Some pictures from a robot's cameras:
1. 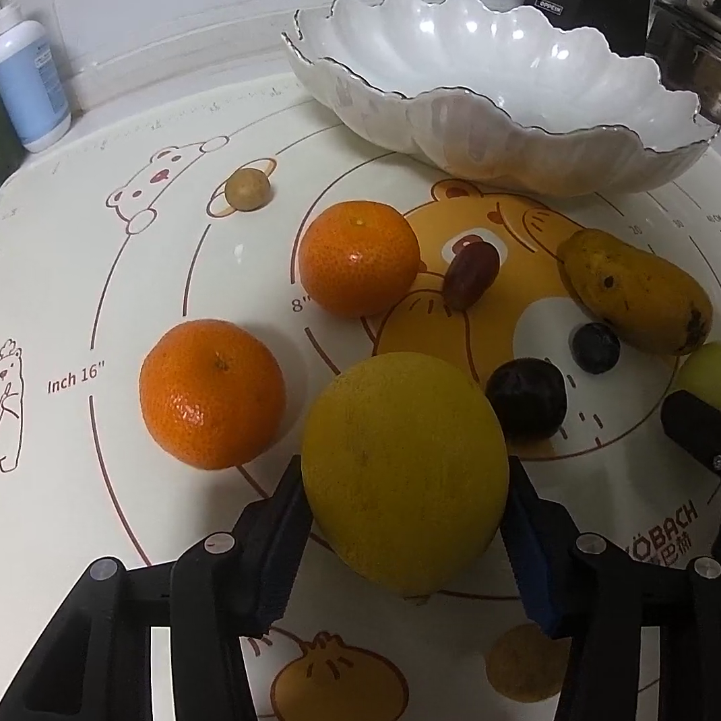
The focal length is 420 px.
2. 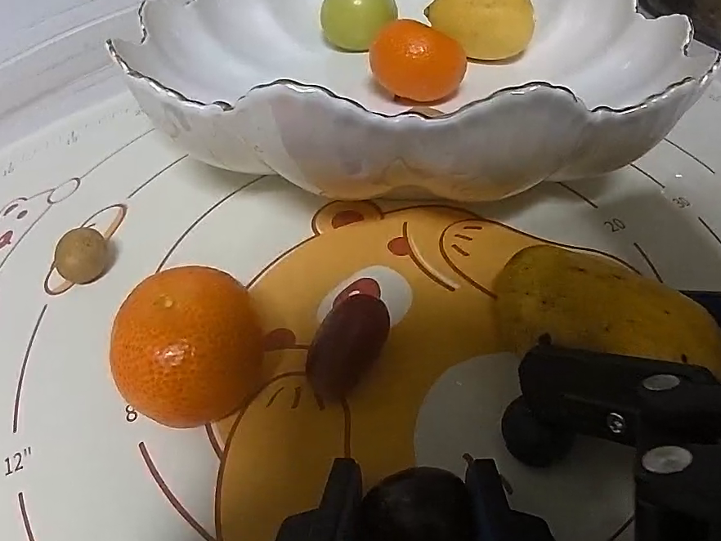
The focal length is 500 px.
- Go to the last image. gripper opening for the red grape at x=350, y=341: 0.018 meters
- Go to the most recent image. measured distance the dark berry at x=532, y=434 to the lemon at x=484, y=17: 0.232 meters
